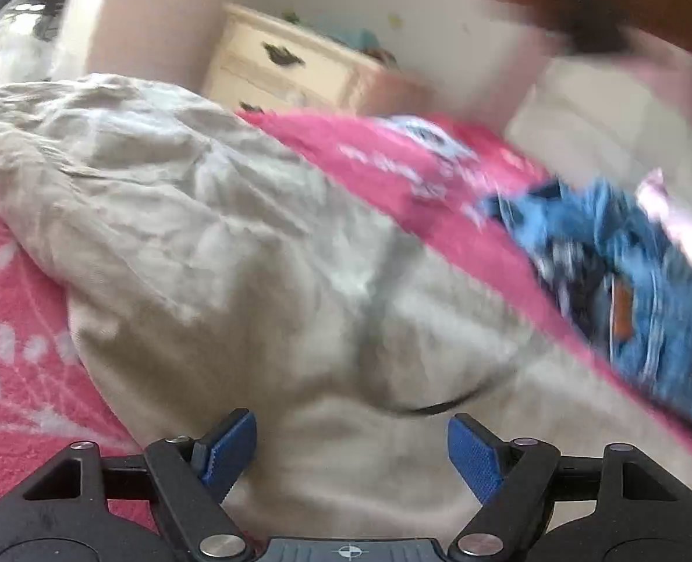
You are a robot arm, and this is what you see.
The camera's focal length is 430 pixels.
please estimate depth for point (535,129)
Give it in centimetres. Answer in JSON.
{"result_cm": 103.6}

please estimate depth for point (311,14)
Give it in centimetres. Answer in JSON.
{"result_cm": 135.2}

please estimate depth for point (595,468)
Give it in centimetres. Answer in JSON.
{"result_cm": 8.1}

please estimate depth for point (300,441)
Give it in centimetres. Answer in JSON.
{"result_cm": 14.9}

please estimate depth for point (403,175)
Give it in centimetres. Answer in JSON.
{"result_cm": 47.8}

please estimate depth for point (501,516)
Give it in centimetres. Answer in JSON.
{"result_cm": 6.5}

